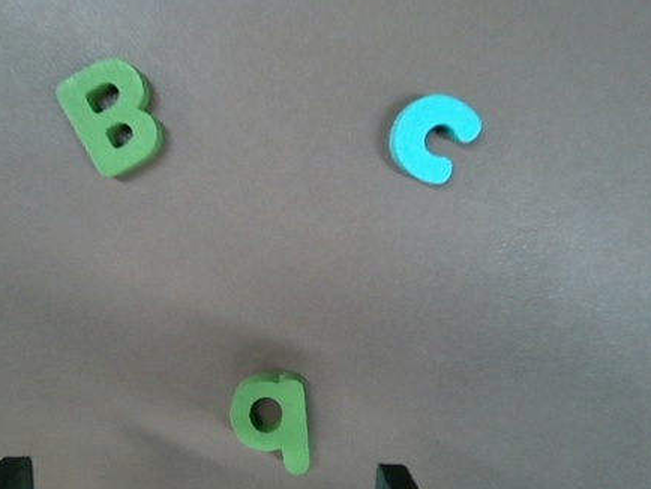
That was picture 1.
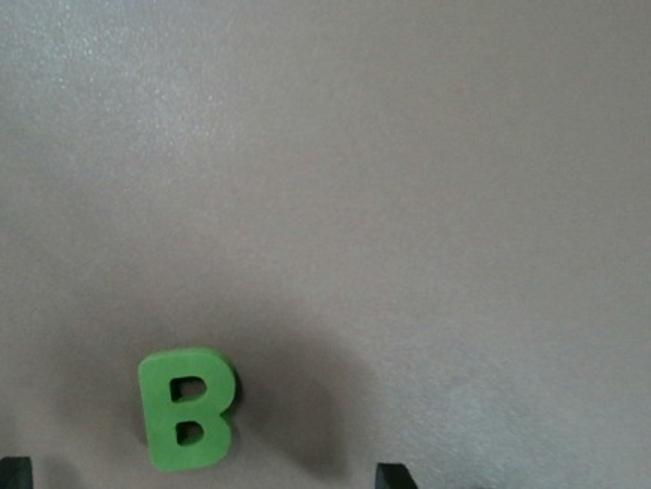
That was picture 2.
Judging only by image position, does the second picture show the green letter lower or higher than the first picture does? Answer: lower
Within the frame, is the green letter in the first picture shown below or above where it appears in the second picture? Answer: above
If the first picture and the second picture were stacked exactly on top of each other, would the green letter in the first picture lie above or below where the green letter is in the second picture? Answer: above
